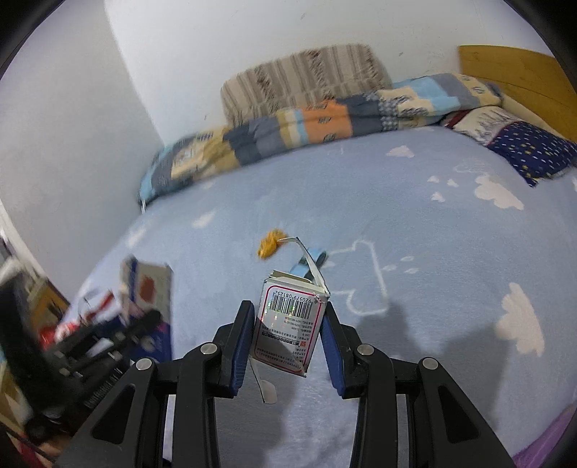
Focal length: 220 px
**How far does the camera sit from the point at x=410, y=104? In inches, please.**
22.3 inches.

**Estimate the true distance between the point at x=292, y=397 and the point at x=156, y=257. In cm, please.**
49.1 centimetres.

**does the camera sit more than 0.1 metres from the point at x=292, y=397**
Yes.

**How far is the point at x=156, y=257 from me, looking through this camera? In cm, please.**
51.3 centimetres.

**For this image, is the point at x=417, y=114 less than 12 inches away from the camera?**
No.

